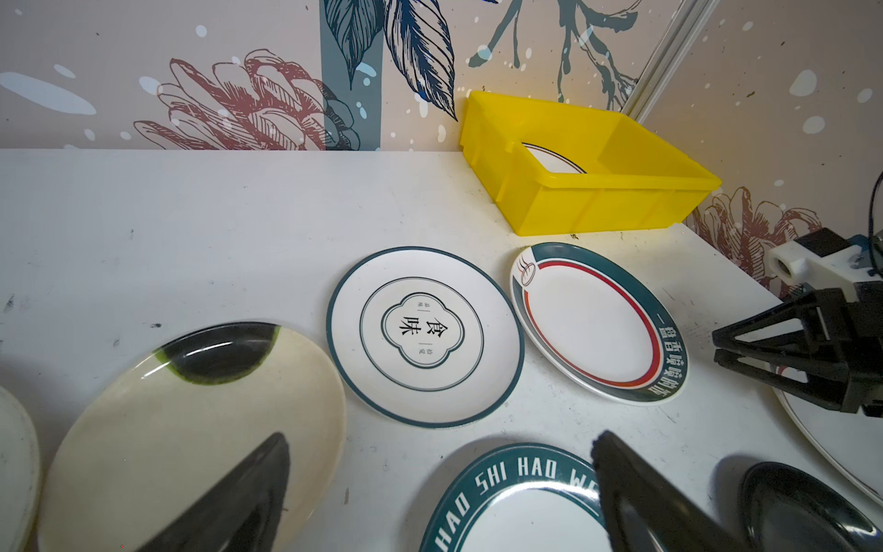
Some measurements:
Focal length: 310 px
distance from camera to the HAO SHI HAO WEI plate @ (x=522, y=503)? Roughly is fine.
0.22 m.

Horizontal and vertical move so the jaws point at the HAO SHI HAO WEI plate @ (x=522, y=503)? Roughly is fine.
Right 0.06 m, down 0.15 m.

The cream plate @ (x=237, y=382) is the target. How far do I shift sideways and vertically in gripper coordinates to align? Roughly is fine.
Left 0.15 m, down 0.08 m.

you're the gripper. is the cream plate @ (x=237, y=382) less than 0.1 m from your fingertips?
No.

